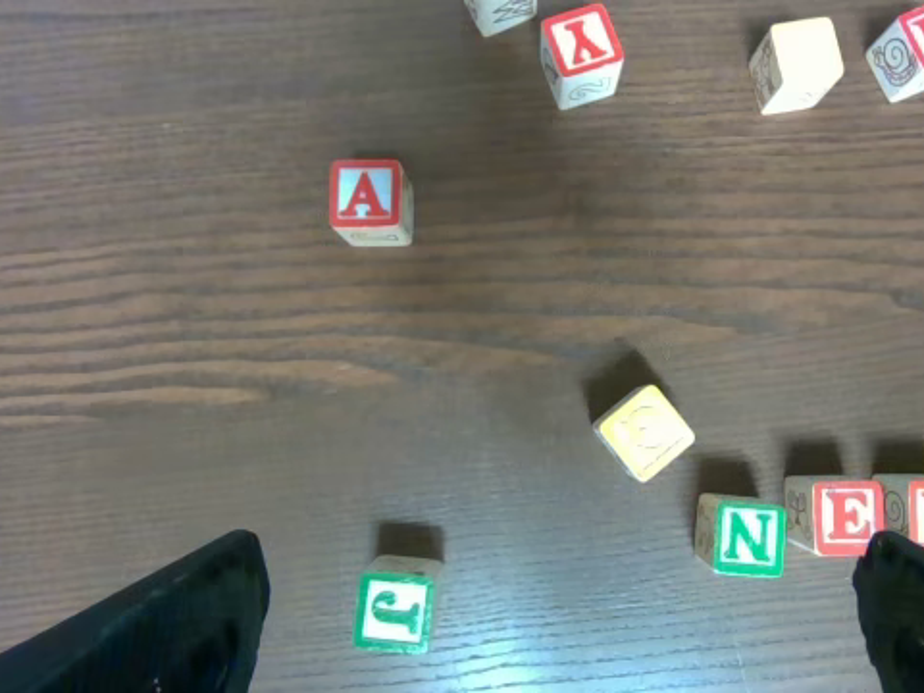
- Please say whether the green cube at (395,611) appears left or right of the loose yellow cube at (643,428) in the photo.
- Left.
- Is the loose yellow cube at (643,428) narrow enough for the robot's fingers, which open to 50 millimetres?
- Yep.
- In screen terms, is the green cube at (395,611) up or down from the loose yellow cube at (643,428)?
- Down.
